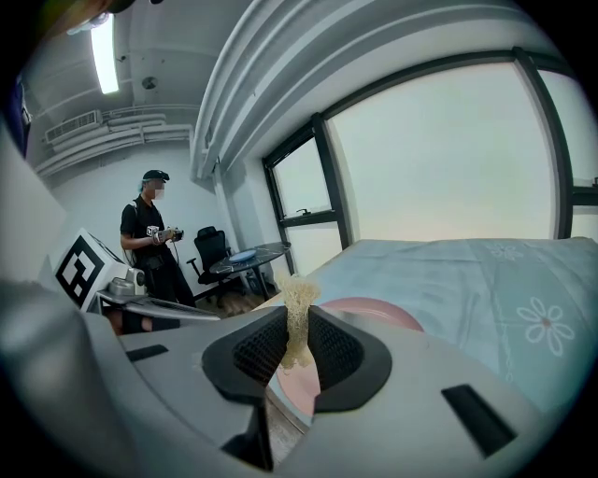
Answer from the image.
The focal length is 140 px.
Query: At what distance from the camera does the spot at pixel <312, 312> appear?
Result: Close to 0.098 m.
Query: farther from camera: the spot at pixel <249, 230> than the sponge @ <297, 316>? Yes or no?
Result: yes
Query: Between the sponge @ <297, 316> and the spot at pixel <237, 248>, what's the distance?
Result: It's about 2.187 m.
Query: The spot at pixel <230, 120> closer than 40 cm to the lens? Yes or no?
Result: no
